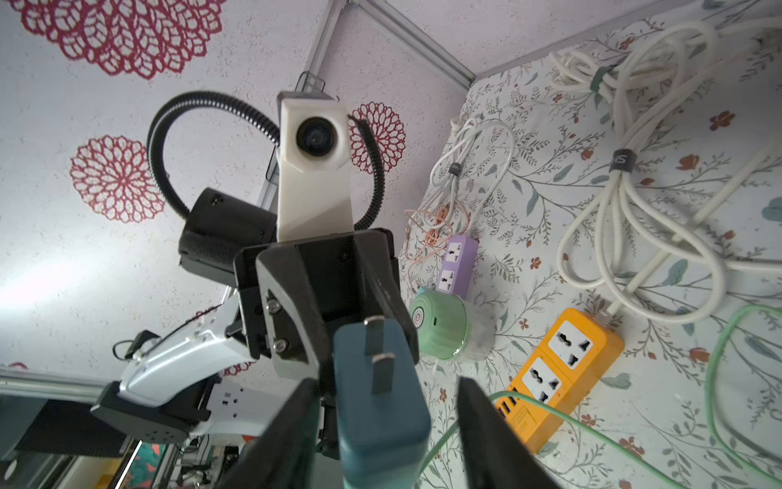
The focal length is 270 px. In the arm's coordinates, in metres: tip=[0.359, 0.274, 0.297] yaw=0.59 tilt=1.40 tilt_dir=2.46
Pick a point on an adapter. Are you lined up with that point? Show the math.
Adapter: at (376, 393)
Spot straight below the gripper: (389, 395)
Error right in the image ≈ 0.012 m (as if seen from straight overhead; perspective puts the point's pixel left of the landing spot)
Error up in the image ≈ -0.003 m
Image right, in the arm's axes = (cos(yaw), sin(yaw)) = (cos(0.59), sin(0.59)) = (0.831, 0.556)
Image up, in the arm's axes = (-sin(yaw), cos(yaw)) = (-0.556, 0.831)
Move = error right × image right + error up × image up = 0.012 × (0.831, 0.556) + (-0.003) × (-0.556, 0.831) = (0.012, 0.004) m
Goal = tip + move = (0.359, 0.274) + (0.012, 0.004) = (0.371, 0.278) m
Distance to move = √(0.012² + 0.004²) = 0.013 m
Lined up (within 0.02 m)? 0.013 < 0.02, so yes
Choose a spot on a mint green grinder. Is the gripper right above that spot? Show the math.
Mint green grinder: at (435, 326)
Spot straight below the gripper: (389, 395)
Error right in the image ≈ -0.166 m (as if seen from straight overhead; perspective puts the point's pixel right of the landing spot)
Error up in the image ≈ 0.145 m
Image right, in the arm's axes = (cos(yaw), sin(yaw)) = (cos(0.59), sin(0.59)) = (0.831, 0.556)
Image up, in the arm's axes = (-sin(yaw), cos(yaw)) = (-0.556, 0.831)
Move = error right × image right + error up × image up = -0.166 × (0.831, 0.556) + 0.145 × (-0.556, 0.831) = (-0.219, 0.028) m
Goal = tip + move = (0.359, 0.274) + (-0.219, 0.028) = (0.140, 0.302) m
Distance to move = √((-0.219)² + 0.028²) = 0.221 m
Lined up (within 0.02 m)? 0.221 ≥ 0.02, so no
